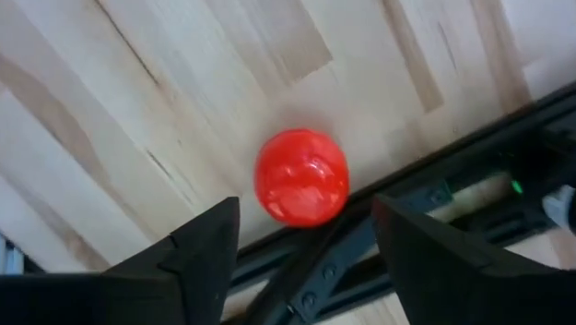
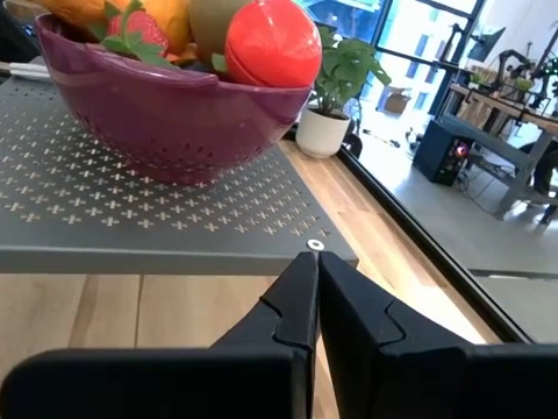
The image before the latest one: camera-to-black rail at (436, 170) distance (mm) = 166
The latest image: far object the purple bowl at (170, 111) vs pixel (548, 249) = pixel (548, 249)
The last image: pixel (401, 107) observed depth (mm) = 4872
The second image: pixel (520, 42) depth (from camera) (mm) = 3766
